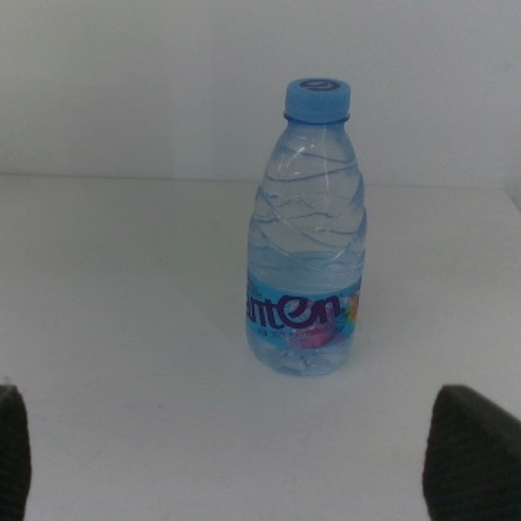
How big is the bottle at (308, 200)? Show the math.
True size ≈ 16.3 cm
Opposite edges: (299, 374), (315, 79)
Size in the image = sqrt((315 - 299)^2 + (374 - 79)^2) = 295 px
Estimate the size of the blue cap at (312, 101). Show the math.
True size ≈ 3.0 cm
Opposite edges: (285, 101), (349, 101)
Size in the image = 349 - 285 = 64 px
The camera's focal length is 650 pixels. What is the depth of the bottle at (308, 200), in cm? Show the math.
Distance from the camera = focal length * true size / size in the image = 650 * 16.3 / 295 = 35.9 cm
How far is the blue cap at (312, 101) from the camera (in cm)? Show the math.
Distance from the camera = focal length * true size / size in the image = 650 * 3.0 / 64 = 30.5 cm
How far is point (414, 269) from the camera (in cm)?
49.0
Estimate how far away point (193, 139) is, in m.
0.61
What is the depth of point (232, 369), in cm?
38.9
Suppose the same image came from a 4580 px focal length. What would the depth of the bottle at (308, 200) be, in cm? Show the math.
Distance from the camera = focal length * true size / size in the image = 4580 * 16.3 / 295 = 253.1 cm
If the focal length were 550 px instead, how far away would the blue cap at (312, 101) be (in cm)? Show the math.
Distance from the camera = focal length * true size / size in the image = 550 * 3.0 / 64 = 25.8 cm
